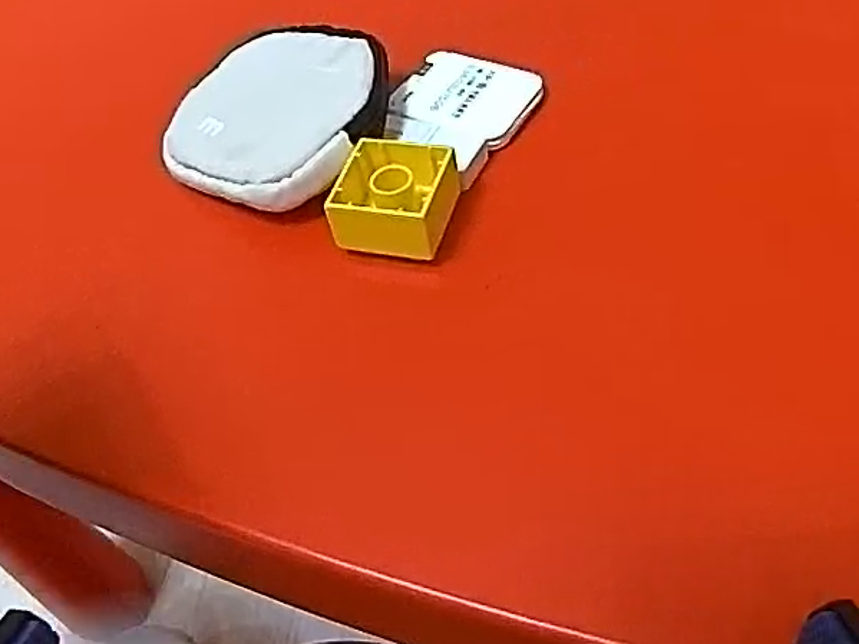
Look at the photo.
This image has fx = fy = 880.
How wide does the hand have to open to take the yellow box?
0.04 m
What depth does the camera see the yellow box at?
0.26 m
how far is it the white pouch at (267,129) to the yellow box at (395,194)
0.06 m
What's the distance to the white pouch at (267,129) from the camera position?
0.28 m
